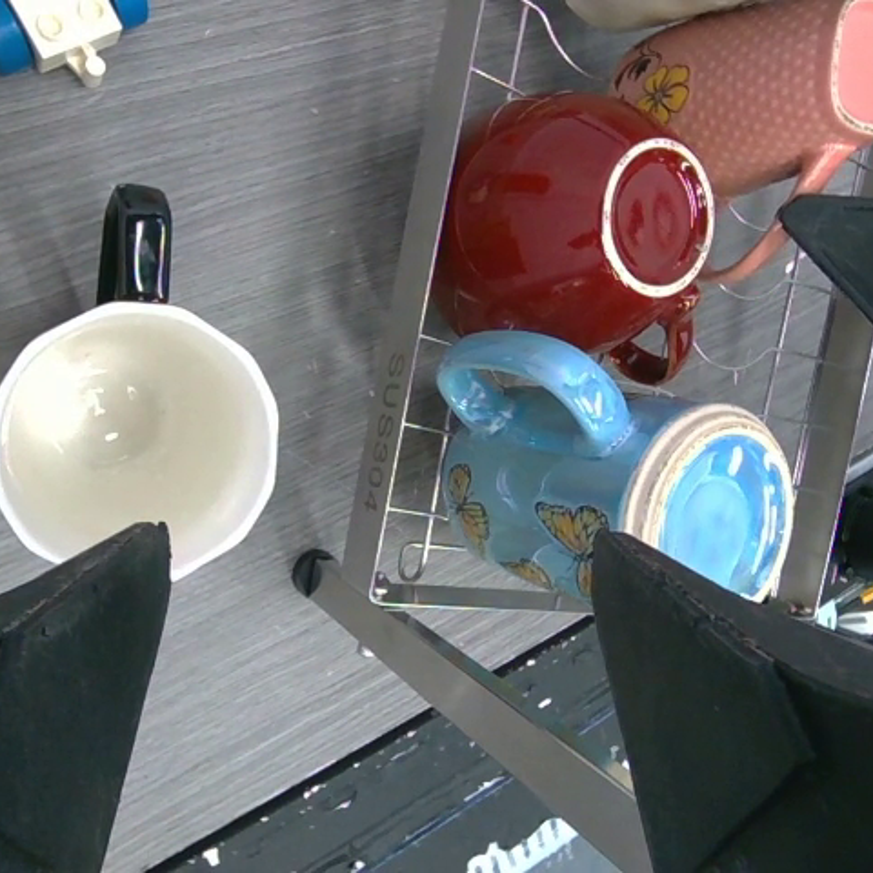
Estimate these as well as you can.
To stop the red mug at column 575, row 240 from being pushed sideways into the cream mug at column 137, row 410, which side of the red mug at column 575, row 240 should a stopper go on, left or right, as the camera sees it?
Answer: left
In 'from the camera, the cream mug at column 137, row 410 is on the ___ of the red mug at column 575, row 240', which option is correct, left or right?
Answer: left
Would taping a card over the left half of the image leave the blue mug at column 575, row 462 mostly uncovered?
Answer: yes
